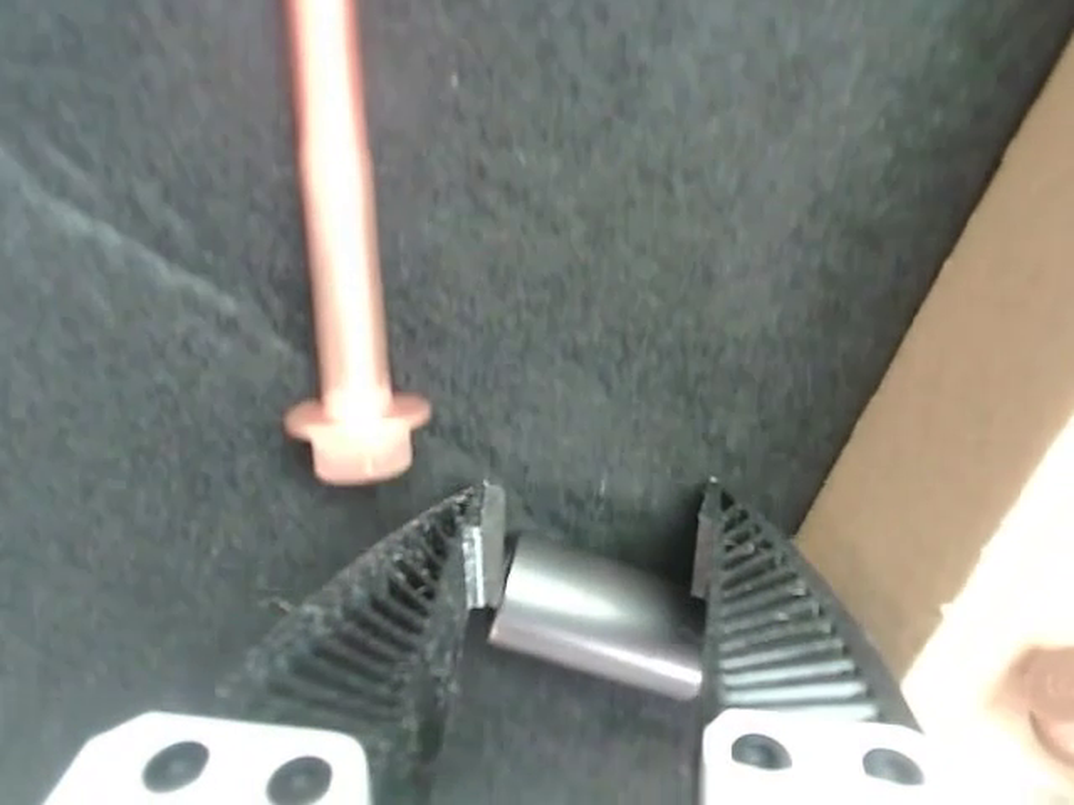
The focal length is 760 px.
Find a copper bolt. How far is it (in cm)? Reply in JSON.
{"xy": [341, 237], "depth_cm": 12.4}
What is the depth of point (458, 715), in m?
0.16
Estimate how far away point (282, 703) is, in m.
0.09
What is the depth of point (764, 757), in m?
0.08
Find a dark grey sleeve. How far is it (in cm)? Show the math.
Position in the image: (591, 619)
Opposite edges: (590, 673), (623, 565)
Apparent span = √((623 - 590)² + (673 - 565)²) = 113 px
True span ≈ 1.9 cm
Depth = focal length × true span / apparent span = 760 × 1.9 / 113 = 12.8 cm
